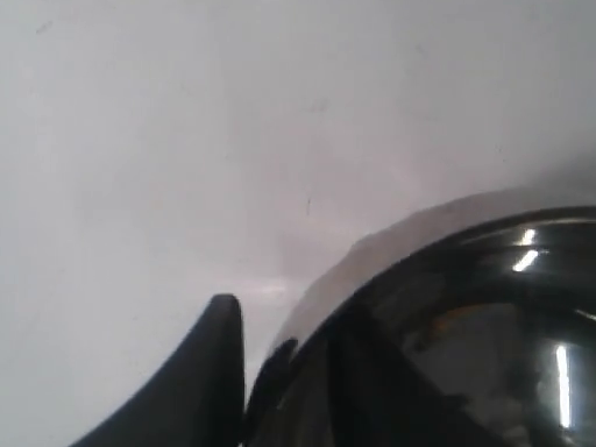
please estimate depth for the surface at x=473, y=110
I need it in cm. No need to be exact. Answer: 16 centimetres
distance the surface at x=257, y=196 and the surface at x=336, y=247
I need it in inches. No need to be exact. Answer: 1 inch
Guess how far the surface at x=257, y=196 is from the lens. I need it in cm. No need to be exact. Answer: 16 centimetres
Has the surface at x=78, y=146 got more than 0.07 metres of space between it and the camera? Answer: yep
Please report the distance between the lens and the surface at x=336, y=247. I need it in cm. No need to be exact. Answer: 16 centimetres
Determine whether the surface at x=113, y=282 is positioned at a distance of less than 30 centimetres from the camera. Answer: yep
